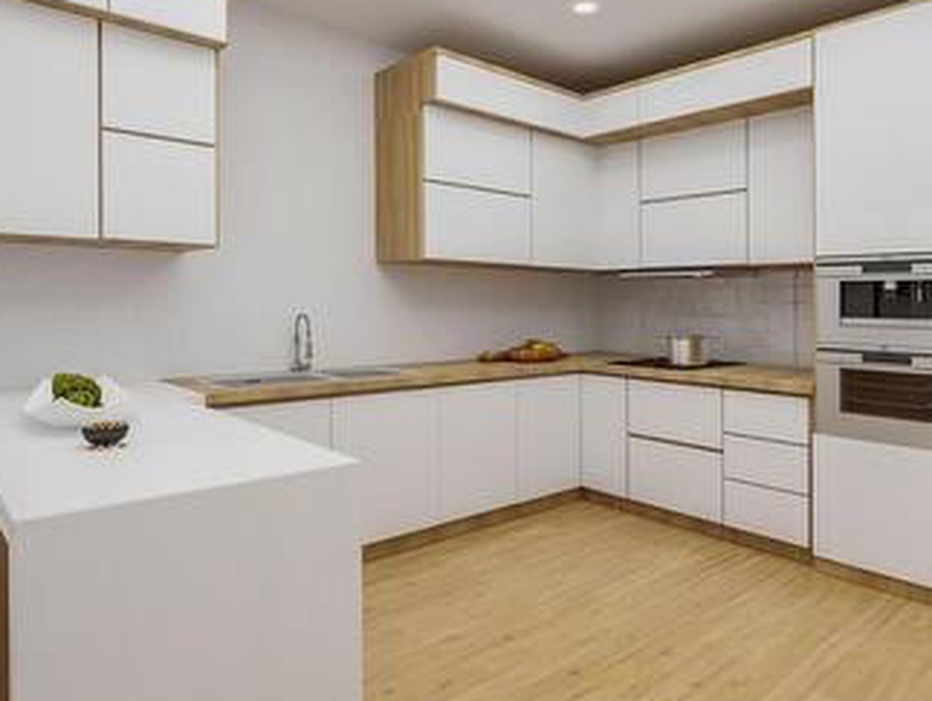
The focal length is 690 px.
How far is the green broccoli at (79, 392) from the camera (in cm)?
181.7
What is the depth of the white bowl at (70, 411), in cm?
177.1
